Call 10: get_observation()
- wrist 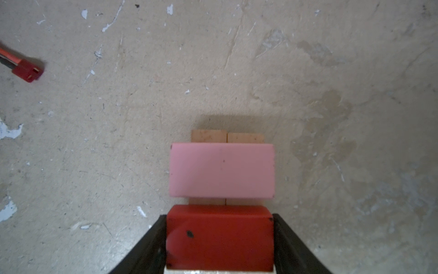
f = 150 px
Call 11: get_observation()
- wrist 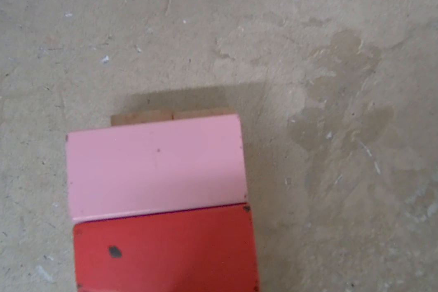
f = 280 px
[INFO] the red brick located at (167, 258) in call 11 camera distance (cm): 9
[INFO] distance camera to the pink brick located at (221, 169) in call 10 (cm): 9
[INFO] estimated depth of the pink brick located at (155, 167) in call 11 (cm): 9
